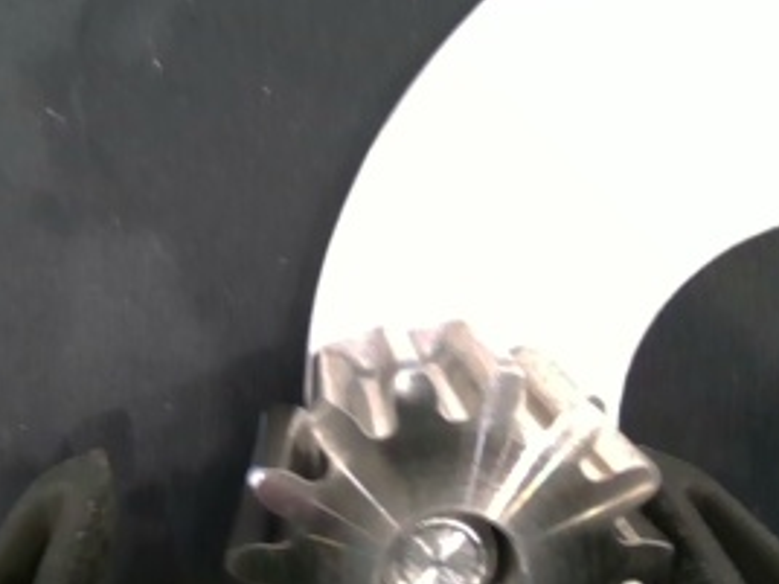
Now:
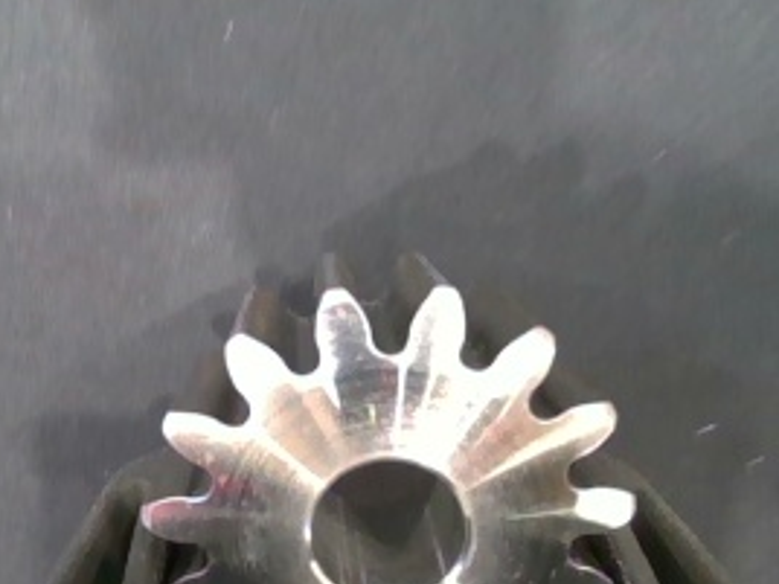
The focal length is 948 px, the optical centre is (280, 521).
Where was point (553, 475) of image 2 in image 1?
moved
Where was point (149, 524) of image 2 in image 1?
on the gripper
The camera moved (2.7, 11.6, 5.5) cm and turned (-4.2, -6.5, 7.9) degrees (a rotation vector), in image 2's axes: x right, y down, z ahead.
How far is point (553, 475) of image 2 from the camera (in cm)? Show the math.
Match in image 1: it moved, so can't triangulate
Depth ≈ 9.5 cm
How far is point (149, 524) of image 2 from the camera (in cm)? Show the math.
Match in image 1: it moves with the camera, so can't triangulate
Depth ≈ 9.8 cm
